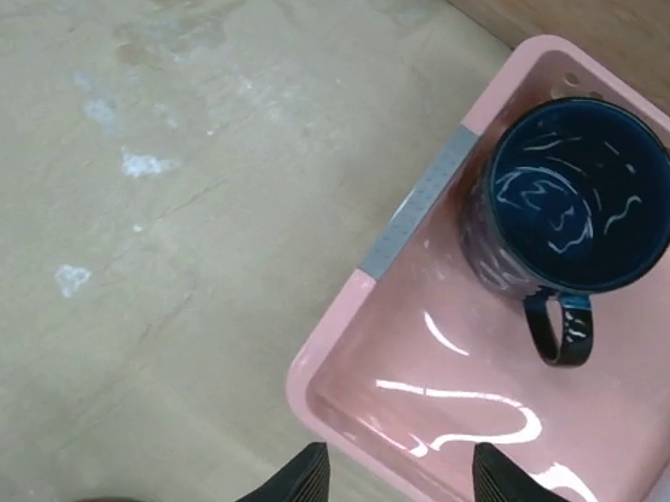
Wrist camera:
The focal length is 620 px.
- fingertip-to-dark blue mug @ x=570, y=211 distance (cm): 23.9
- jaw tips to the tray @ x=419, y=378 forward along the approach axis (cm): 13.7
